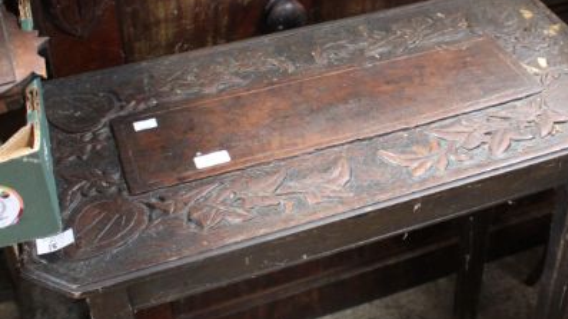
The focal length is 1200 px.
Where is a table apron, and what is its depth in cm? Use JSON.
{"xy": [345, 235], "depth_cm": 155.4}
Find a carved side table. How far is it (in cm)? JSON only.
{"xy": [321, 165], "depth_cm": 158.0}
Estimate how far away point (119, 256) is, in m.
1.460
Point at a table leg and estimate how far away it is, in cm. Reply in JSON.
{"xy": [558, 275], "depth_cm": 182.8}
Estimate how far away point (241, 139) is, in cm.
162.3
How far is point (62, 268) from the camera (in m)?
1.444
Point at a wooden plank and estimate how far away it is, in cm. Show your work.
Location: (315, 113)
Endpoints: (120, 156), (521, 67)
Span in pixels = sqrt((521 - 120)**2 + (156 - 67)**2) = 411 px
Physical span ~ 56.8 cm
Depth = focal length * physical span / span in pixels = 1200 * 56.8 / 411 = 165.8 cm
